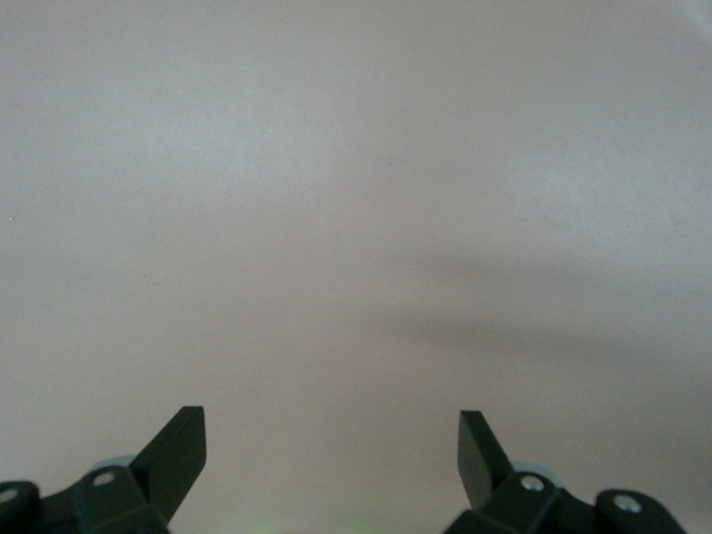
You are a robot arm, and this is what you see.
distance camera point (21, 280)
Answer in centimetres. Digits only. 61.3
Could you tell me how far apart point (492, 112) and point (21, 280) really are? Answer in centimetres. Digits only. 70.0
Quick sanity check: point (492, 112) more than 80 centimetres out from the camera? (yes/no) no
